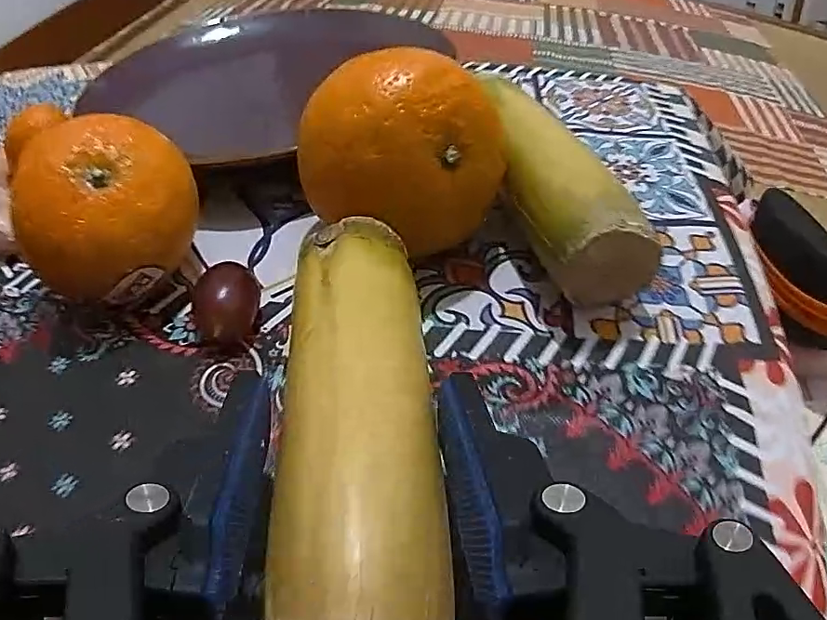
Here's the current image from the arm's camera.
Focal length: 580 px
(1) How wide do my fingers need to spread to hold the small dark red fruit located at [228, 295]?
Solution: 0.8 inches
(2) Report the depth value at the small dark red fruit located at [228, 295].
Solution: 6.3 inches
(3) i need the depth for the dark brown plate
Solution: 11.5 inches
